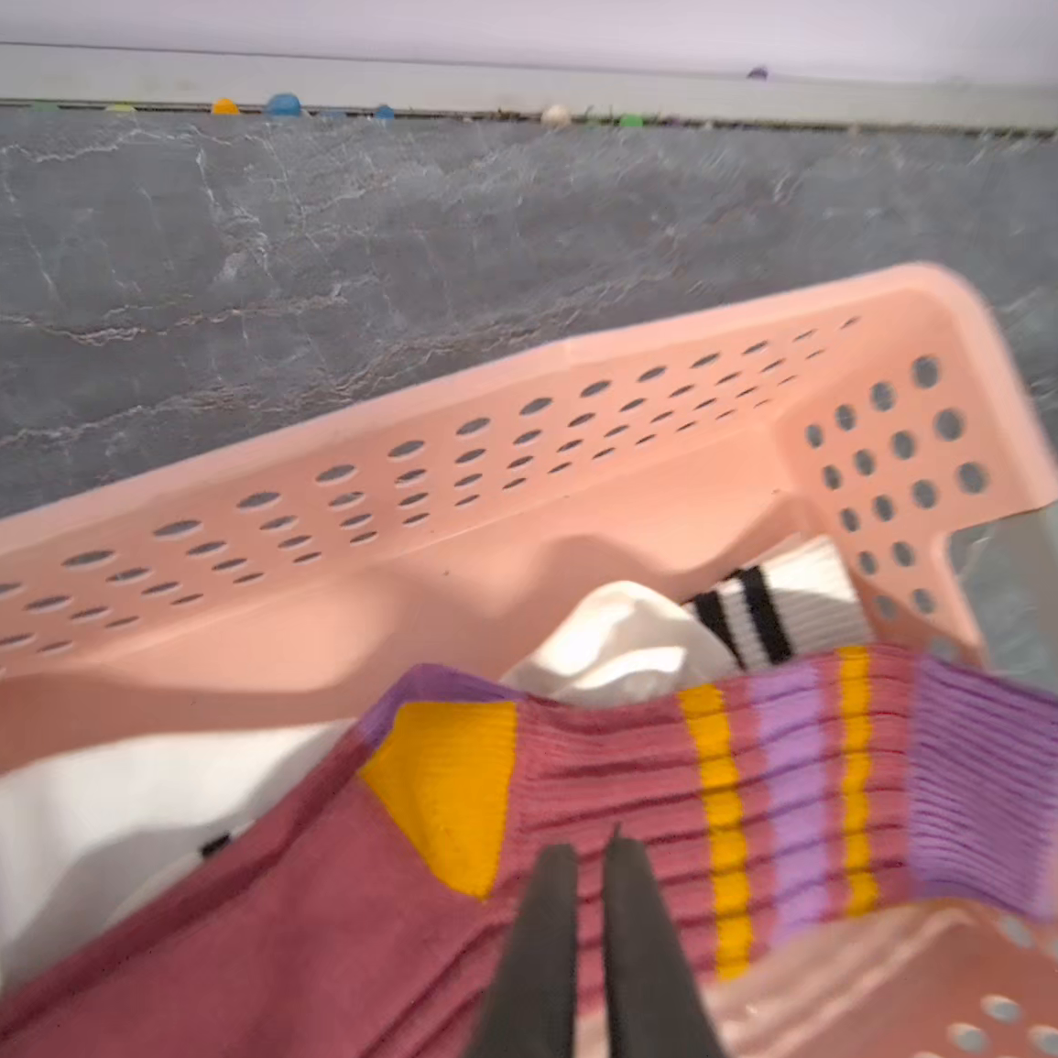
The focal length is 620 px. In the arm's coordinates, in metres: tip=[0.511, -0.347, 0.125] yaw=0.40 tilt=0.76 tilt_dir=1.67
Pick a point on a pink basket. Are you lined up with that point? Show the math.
Pink basket: at (356, 520)
Where the gripper would land, going straight down: (510, 807)
Error right in the image: about -0.041 m
Error up in the image: about 0.067 m
Image right, in the arm's axes = (cos(yaw), sin(yaw)) = (cos(0.40), sin(0.40)) = (0.921, 0.389)
Image up, in the arm's axes = (-sin(yaw), cos(yaw)) = (-0.389, 0.921)
Move = error right * image right + error up * image up = -0.041 * (0.921, 0.389) + 0.067 * (-0.389, 0.921) = (-0.064, 0.046) m
Goal = tip + move = (0.511, -0.347) + (-0.064, 0.046) = (0.447, -0.301) m
Length of the move = sqrt((-0.064)^2 + 0.046^2) = 0.079 m
Lined up (within 0.02 m)? 0.079 >= 0.02, so no
